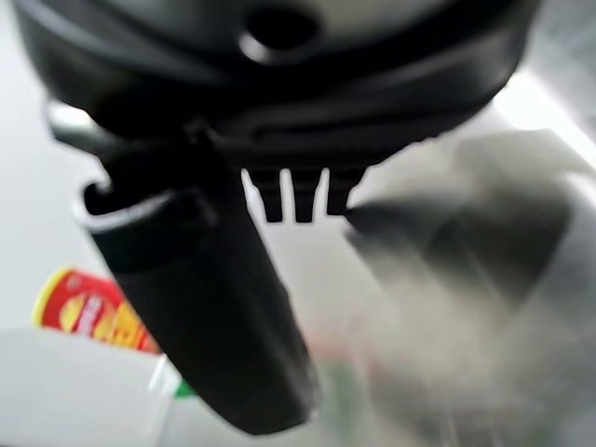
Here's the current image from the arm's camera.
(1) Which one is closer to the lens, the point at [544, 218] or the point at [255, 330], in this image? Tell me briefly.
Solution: The point at [255, 330] is closest.
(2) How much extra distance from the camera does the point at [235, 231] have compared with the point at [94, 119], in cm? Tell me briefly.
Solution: It's 2.2 cm farther away.
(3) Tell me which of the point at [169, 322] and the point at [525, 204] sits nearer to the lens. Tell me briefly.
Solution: The point at [169, 322].
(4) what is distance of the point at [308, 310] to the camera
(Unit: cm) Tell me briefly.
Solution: Depth: 18.4 cm.
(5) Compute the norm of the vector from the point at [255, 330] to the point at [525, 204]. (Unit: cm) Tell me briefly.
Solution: About 14.1 cm, straight-line.
